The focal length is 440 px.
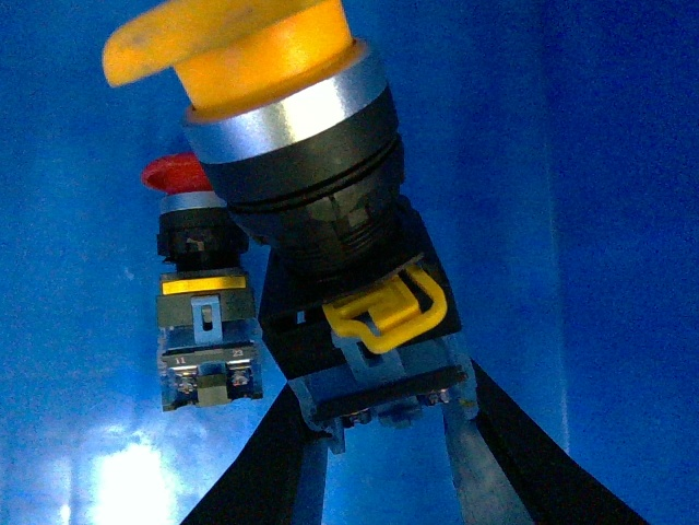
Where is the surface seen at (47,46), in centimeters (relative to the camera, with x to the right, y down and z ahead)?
(-11.5, -8.4, 16.4)

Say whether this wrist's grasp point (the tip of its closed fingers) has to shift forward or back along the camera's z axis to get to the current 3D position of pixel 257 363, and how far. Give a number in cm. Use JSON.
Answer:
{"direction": "forward", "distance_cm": 4.4}

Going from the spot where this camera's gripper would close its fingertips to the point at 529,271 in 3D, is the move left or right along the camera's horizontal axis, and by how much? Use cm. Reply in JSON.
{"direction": "right", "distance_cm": 7.1}

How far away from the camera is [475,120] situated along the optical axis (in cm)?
19.4

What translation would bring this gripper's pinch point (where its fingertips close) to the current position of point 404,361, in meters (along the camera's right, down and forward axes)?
(0.002, -0.006, -0.025)

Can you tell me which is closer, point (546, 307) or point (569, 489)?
point (569, 489)

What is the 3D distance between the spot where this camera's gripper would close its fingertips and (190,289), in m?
0.071

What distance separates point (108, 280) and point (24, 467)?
0.070 metres

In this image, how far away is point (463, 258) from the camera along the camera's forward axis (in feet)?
0.609

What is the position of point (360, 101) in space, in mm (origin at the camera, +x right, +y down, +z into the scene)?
(1, -23, 59)

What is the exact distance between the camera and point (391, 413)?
81mm

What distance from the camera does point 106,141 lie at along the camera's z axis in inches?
6.58

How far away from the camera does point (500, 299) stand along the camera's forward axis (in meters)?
0.187

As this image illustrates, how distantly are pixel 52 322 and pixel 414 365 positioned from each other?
0.148 metres

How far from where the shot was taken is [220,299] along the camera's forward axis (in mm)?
138

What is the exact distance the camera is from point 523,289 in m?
0.190

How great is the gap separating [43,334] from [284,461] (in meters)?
0.138

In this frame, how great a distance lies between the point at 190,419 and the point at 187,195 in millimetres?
85

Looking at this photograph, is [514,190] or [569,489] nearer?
[569,489]

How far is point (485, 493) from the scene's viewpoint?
7.6 cm

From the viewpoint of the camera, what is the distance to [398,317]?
0.221ft

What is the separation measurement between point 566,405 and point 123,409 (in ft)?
0.587

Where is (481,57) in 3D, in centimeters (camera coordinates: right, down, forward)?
(6.0, -9.6, 19.7)

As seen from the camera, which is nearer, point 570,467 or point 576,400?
point 570,467
